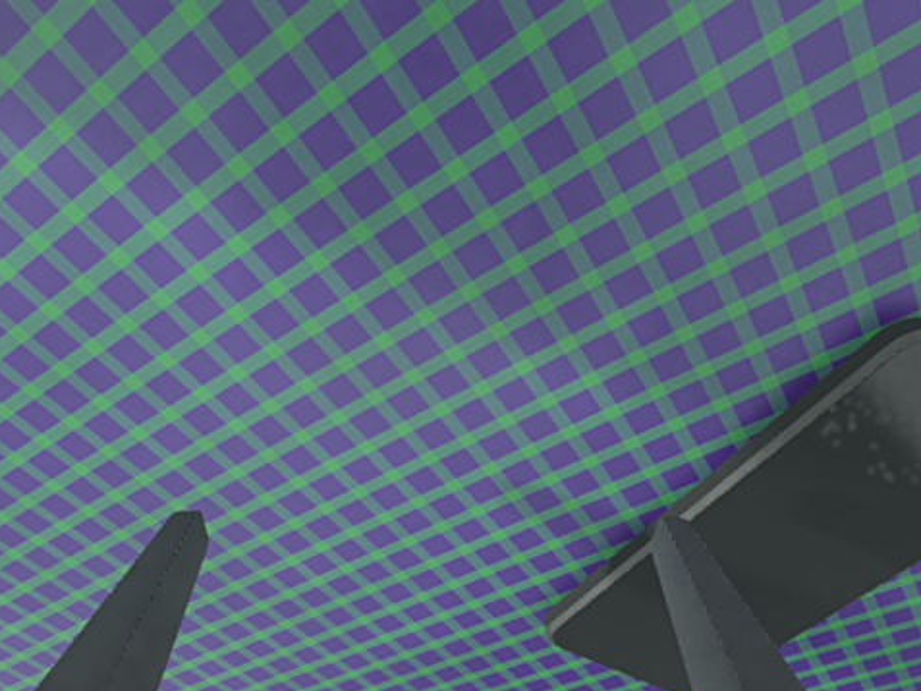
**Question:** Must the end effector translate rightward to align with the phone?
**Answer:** yes

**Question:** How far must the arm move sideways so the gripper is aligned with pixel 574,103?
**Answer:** right 1.1 in

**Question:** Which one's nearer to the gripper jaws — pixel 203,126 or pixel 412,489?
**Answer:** pixel 412,489

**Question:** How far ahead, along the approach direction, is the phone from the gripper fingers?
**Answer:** 1.2 in

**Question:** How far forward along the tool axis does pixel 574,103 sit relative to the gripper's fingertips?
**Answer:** 1.6 in

